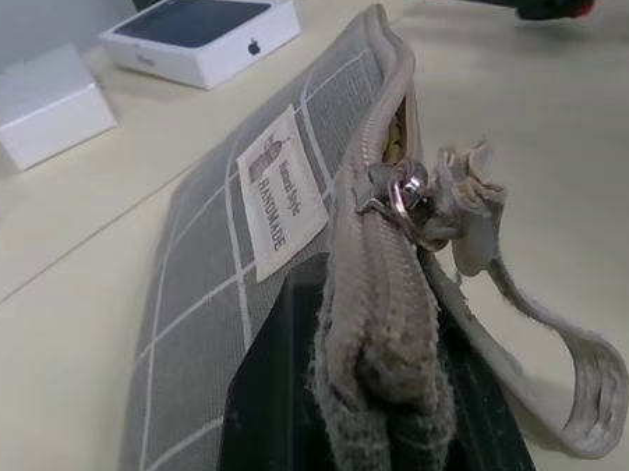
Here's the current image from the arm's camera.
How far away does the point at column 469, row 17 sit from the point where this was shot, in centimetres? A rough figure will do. 34
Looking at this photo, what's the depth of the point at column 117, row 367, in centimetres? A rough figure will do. 19
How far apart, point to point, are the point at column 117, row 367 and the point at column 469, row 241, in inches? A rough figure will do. 6
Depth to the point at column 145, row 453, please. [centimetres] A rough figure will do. 13
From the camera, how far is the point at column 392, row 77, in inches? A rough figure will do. 4
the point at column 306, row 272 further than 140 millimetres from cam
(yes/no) No.
